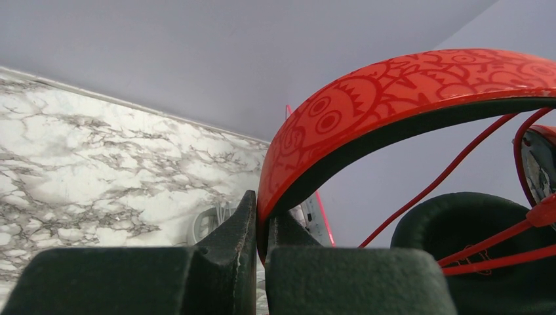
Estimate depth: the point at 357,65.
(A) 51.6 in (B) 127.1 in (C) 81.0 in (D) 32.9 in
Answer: (D) 32.9 in
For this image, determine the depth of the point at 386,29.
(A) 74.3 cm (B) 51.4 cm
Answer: (A) 74.3 cm
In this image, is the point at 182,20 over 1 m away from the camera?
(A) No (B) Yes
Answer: (A) No
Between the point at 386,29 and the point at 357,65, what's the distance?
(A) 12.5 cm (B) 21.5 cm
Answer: (A) 12.5 cm
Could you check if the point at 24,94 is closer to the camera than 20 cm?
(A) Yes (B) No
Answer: (B) No
